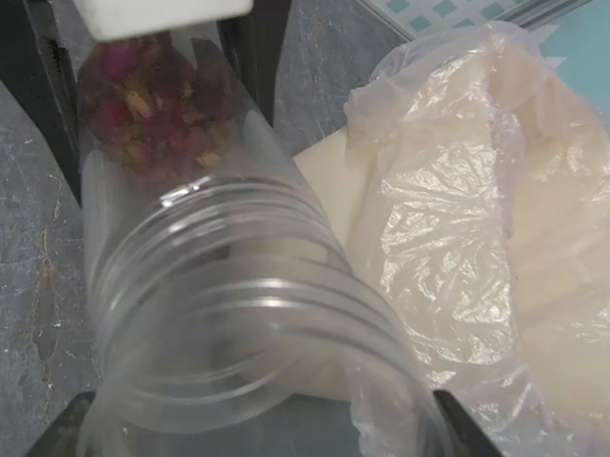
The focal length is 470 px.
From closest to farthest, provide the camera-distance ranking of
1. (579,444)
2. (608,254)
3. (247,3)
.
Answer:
(247,3), (579,444), (608,254)

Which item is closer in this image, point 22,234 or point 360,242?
point 360,242

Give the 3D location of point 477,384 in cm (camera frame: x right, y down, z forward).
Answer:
(7.1, 5.9, 21.6)

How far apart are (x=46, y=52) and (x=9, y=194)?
230mm

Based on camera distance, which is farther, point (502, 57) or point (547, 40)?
point (547, 40)

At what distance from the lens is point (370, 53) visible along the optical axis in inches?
26.10

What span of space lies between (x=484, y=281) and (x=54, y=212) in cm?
29.5

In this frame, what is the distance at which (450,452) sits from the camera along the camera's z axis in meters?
0.093

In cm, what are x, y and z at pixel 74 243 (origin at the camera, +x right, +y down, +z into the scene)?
(-17.6, 1.0, 34.8)

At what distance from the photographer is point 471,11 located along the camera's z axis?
782mm

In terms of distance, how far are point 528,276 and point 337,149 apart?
19.5cm

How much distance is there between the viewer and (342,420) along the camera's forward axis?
97 millimetres

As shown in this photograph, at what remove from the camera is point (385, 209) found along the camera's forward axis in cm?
23.7

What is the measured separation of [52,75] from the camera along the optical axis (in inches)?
5.42

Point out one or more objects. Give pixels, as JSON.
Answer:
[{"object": "tea", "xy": [157, 111]}]

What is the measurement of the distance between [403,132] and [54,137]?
0.582 feet

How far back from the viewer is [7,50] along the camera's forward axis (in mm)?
126

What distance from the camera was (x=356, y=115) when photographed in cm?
31.1
